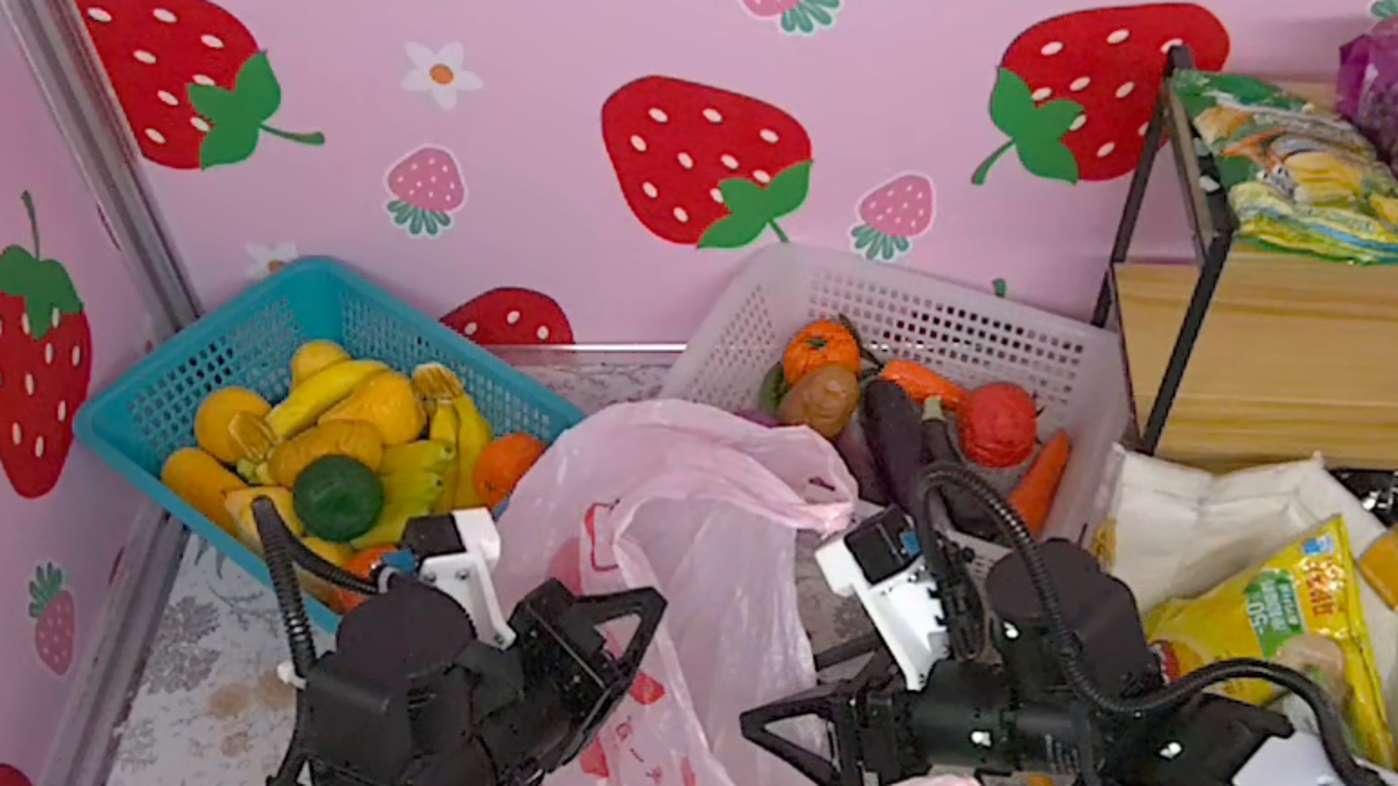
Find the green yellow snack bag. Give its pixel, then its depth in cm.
(1299, 182), 79.9 cm
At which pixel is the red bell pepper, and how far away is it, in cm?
(998, 424), 110.9 cm
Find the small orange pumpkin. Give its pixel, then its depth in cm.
(817, 345), 118.6 cm
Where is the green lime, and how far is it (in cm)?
(339, 498), 101.1 cm
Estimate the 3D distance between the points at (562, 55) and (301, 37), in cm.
20.2
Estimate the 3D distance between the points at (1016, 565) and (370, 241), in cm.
75.8
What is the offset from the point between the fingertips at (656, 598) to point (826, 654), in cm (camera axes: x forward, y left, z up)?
0.8, -9.9, -3.3
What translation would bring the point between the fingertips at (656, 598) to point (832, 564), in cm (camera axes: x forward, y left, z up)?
-5.1, -9.9, 2.3
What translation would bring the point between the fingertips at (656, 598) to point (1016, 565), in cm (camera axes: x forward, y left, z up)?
-10.5, -18.8, 2.5
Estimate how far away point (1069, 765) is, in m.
0.67
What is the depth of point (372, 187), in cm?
113.9
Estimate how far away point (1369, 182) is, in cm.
81.9
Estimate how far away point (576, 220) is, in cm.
116.6
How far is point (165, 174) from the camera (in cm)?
112.5
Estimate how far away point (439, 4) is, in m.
1.02
